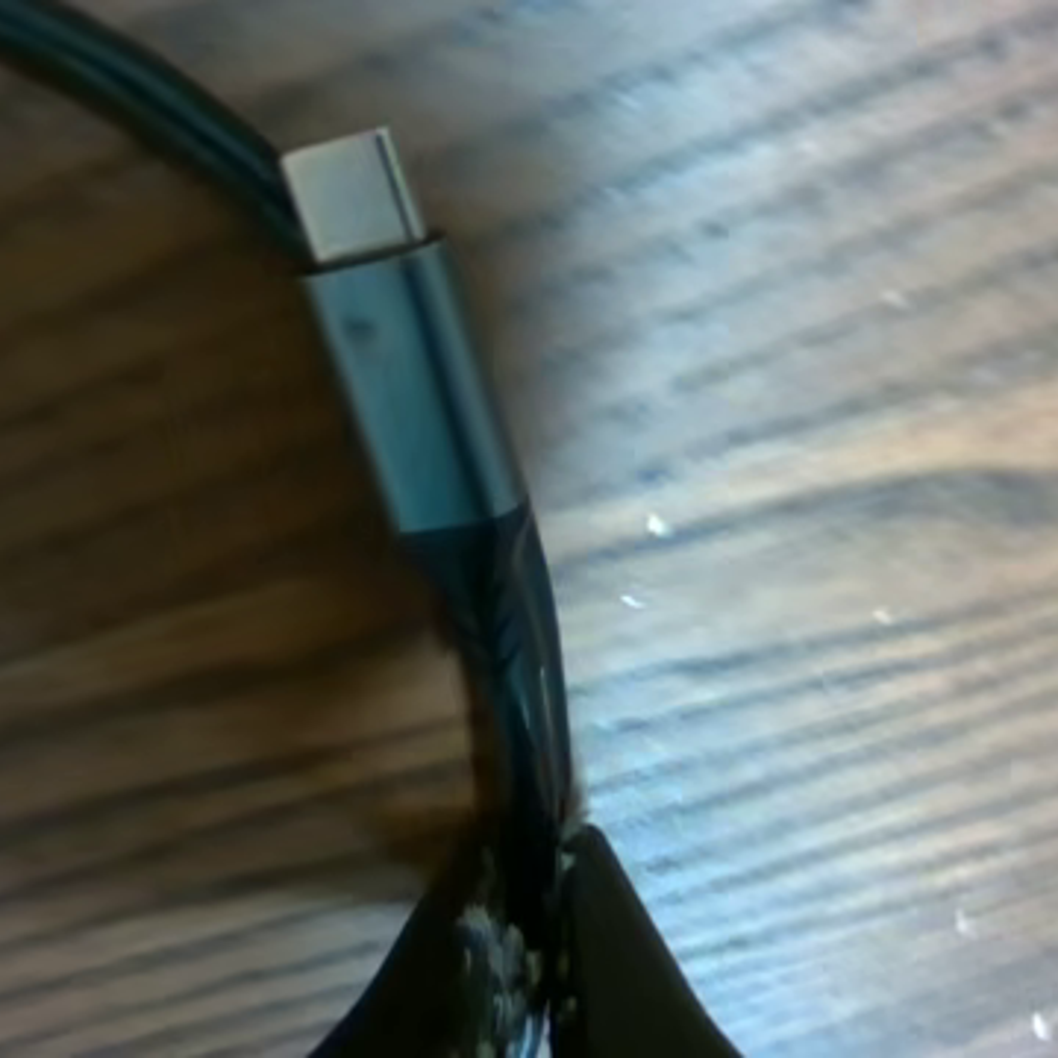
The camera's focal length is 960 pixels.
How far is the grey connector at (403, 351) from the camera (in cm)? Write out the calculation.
True span ≈ 3.1 cm
Edge pixels: (333, 141), (461, 523)
Apparent span = √((461 - 333)² + (523 - 141)²) = 403 px
Depth = focal length · true span / apparent span = 960 · 3.1 / 403 = 7.4 cm
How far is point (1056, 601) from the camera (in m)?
0.098
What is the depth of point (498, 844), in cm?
9.4
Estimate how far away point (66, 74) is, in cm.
6.7
